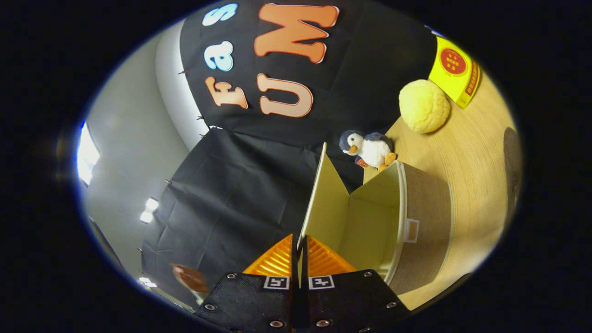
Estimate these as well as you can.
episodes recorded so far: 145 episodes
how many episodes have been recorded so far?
145 episodes

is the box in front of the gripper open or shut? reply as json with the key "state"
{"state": "open"}

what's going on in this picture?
a fisheye view from a gripper shows an open box, a penguin toy and a fuzzy yellow ball on a wooden surface, with a black backdrop behind them.

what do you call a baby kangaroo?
a joey

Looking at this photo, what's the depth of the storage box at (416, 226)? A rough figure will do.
Around 144 mm

